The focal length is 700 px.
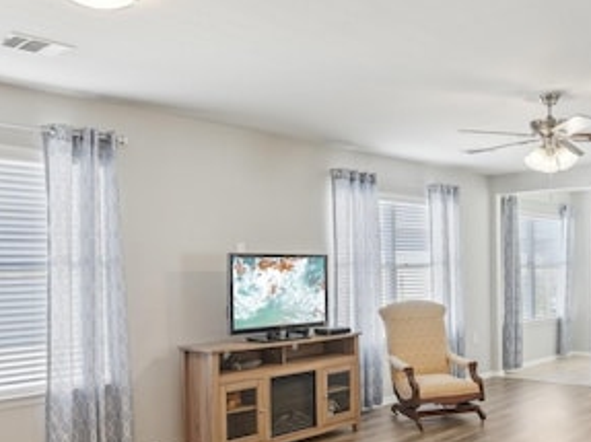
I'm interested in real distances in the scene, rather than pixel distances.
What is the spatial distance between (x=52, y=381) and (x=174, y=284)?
3.55ft

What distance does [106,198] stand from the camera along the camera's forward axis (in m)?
4.96

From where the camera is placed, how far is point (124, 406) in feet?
16.0

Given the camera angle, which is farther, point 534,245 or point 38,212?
point 534,245

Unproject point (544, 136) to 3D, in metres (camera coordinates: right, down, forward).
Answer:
(1.57, -0.54, 4.26)

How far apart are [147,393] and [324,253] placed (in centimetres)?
198

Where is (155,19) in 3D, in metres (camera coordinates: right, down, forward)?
(-0.61, -0.91, 3.43)

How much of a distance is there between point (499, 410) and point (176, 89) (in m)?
4.00

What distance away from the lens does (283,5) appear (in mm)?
3150

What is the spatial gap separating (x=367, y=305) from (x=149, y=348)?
2.13 m

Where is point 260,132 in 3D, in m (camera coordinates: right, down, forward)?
(-0.26, -0.72, 5.99)

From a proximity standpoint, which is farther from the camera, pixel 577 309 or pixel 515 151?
pixel 577 309

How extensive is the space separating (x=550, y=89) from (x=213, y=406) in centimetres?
306

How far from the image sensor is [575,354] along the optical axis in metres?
9.34

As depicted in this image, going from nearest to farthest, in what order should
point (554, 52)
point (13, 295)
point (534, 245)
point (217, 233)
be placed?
point (554, 52)
point (13, 295)
point (217, 233)
point (534, 245)

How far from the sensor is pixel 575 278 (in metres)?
9.42

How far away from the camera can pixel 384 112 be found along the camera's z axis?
201 inches

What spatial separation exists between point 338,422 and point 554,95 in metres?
3.05

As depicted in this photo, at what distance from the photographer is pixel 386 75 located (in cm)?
415

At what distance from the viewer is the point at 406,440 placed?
5.30m

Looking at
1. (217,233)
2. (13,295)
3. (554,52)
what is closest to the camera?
(554,52)

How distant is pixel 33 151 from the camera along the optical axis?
4.81 m

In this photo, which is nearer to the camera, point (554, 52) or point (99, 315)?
point (554, 52)
